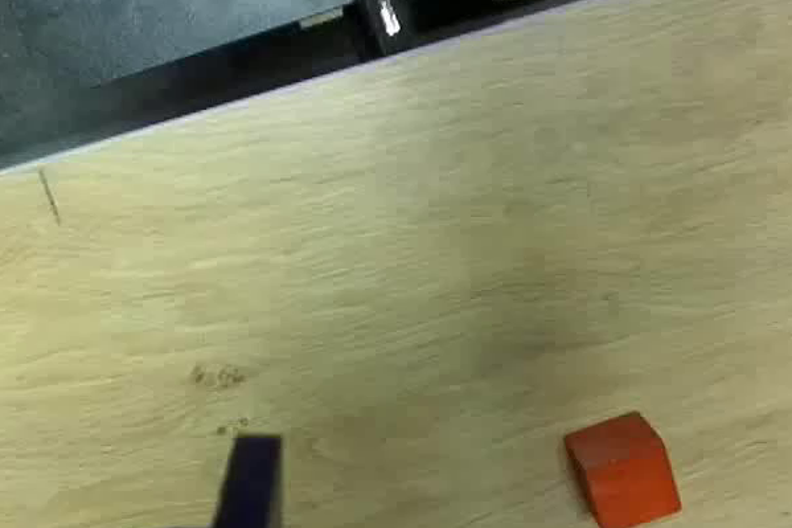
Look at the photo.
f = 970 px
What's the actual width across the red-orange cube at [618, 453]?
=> 0.04 m
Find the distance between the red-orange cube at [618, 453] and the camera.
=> 0.45 m
